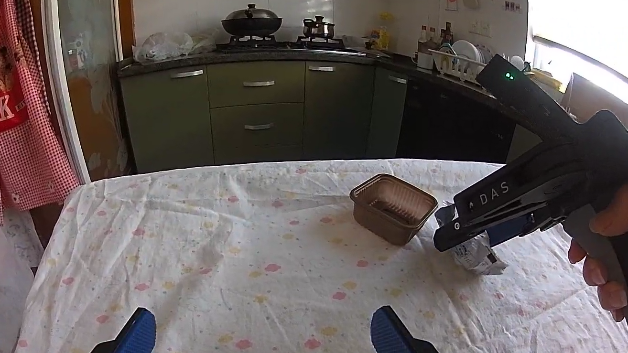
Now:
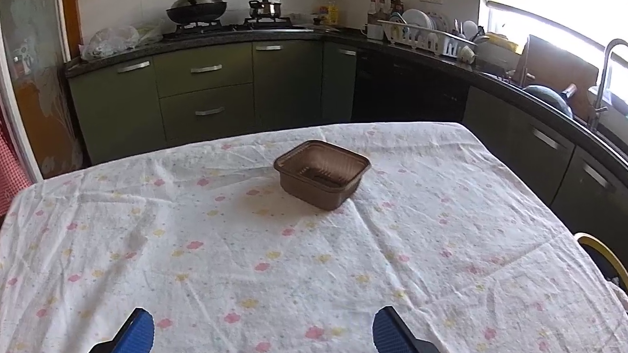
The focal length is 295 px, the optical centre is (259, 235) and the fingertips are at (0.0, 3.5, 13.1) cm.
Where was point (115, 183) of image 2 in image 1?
[187, 194]
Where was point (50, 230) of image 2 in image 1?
[114, 233]
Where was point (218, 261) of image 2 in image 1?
[296, 286]
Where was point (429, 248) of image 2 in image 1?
[484, 289]
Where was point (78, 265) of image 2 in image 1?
[146, 274]
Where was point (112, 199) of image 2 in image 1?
[183, 210]
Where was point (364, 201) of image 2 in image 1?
[428, 238]
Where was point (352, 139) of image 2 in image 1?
[417, 175]
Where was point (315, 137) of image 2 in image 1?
[384, 170]
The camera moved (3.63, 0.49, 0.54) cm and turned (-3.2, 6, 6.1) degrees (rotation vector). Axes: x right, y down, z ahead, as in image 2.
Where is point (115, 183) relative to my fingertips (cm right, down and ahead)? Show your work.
Match in image 1: (187, 194)
Lens distortion: too large to triangulate
Depth: about 25.4 cm
Right of the camera: about -13.7 cm
Down from the camera: about -4.9 cm
From the fingertips = (right, down, depth) - fingertips = (-13.7, -4.9, 25.4) - (0.0, 3.5, 13.1) = (-13.7, -8.4, 12.3) cm
Between the fingers? no
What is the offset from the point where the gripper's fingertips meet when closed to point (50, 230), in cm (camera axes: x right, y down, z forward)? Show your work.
Match in image 1: (114, 233)
Lens distortion: too large to triangulate
Depth: about 21.8 cm
Right of the camera: about -18.9 cm
Down from the camera: about -0.4 cm
From the fingertips = (right, down, depth) - fingertips = (-18.9, -0.4, 21.8) - (0.0, 3.5, 13.1) = (-18.9, -3.9, 8.7) cm
Between the fingers? no
